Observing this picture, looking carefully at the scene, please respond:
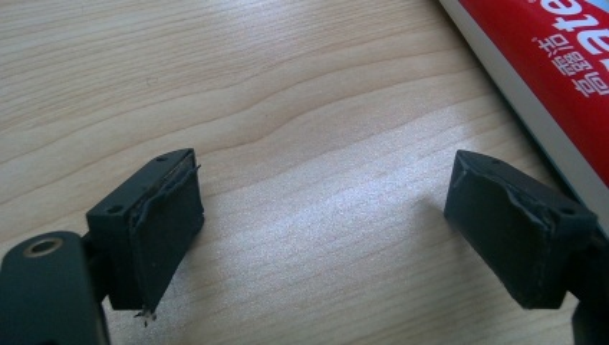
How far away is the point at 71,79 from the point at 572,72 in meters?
0.181

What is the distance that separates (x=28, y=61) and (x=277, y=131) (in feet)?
0.365

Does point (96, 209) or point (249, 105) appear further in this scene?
point (249, 105)

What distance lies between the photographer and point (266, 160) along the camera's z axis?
11.5 cm

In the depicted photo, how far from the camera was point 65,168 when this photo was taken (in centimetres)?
11.2

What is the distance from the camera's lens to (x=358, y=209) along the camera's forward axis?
108 millimetres

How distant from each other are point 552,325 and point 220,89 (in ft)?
0.457

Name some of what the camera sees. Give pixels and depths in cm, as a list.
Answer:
- toothpaste tube (546, 65): 10.0 cm

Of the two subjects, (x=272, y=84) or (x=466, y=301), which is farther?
(x=272, y=84)

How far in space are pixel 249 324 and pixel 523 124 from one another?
0.126 m

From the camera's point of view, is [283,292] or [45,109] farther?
[45,109]

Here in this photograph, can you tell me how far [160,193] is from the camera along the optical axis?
7.4 cm

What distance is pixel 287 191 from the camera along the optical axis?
11.0 cm

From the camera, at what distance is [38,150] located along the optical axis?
0.114 m

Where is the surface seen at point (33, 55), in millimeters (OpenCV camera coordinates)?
(-115, -50, 132)

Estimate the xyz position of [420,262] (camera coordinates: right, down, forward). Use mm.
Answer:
(38, 29, 101)

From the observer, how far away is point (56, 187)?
0.109m

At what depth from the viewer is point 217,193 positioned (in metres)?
0.109
